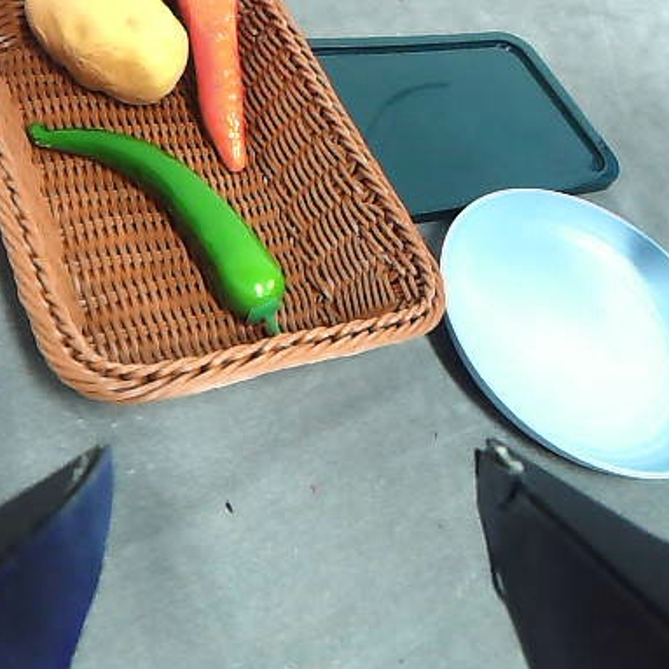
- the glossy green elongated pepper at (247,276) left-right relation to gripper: left
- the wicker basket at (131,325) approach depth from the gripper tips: 23.6 cm
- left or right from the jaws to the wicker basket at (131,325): left
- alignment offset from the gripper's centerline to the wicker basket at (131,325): left: 7.9 cm, down: 6.8 cm
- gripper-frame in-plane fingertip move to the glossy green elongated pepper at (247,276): left: 2.4 cm, down: 4.6 cm
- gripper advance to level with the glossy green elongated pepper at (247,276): 24.3 cm
